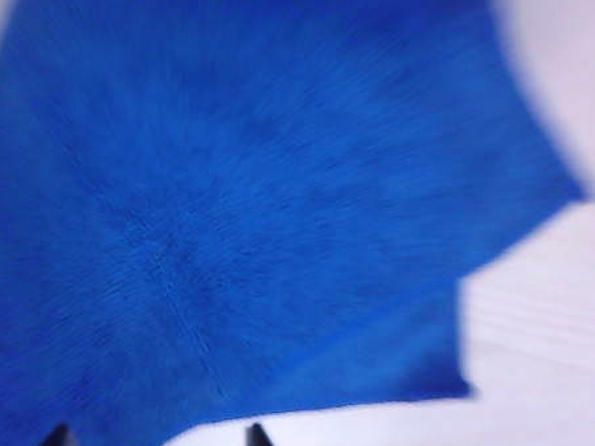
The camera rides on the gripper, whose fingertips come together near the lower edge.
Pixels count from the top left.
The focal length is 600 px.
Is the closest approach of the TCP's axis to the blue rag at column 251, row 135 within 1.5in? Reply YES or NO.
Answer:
YES.
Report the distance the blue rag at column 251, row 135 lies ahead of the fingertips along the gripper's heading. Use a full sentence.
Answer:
Along the gripper's pointing direction, the blue rag at column 251, row 135 lies ahead of the fingertips by 13.0cm.
